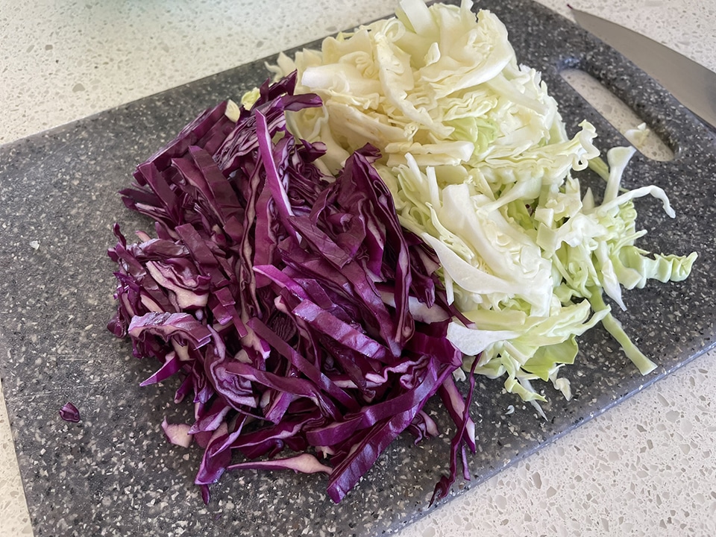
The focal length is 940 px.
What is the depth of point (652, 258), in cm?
47.0
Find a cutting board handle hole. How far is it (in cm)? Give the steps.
Position in the image: (617, 113)
Edges: (565, 68), (671, 159)
Apparent size = sqrt((671 - 565)**2 + (159 - 68)**2) = 140 px
True size ~ 8.0 cm
Distance from the camera = focal length * true size / apparent size = 940 * 8.0 / 140 = 53.7 cm
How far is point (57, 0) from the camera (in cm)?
61.4
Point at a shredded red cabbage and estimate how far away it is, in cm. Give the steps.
Position in the image: (283, 300)
Edges: (182, 130), (441, 494)
Apparent size = sqrt((441 - 182)**2 + (494 - 130)**2) = 447 px
True size ~ 19.9 cm
Distance from the camera = focal length * true size / apparent size = 940 * 19.9 / 447 = 41.8 cm
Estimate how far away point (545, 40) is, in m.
0.549
